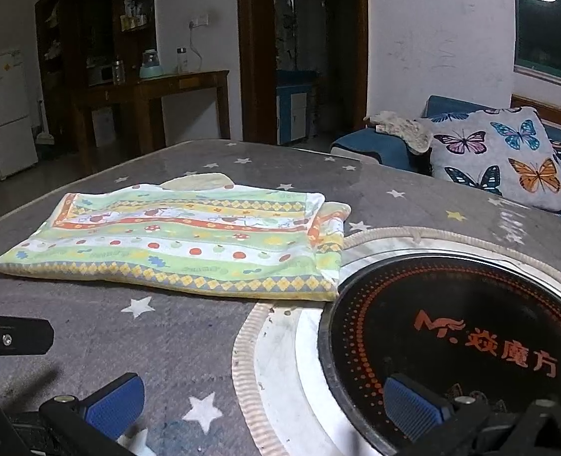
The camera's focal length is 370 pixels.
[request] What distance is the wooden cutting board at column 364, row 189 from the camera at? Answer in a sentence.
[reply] I can't find the wooden cutting board in this picture.
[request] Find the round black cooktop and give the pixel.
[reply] column 469, row 346
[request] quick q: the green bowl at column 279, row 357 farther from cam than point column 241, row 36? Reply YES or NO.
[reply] There isn't a green bowl in this view.
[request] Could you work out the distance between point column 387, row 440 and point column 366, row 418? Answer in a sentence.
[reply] The straight-line distance between point column 387, row 440 and point column 366, row 418 is 1.5 cm.
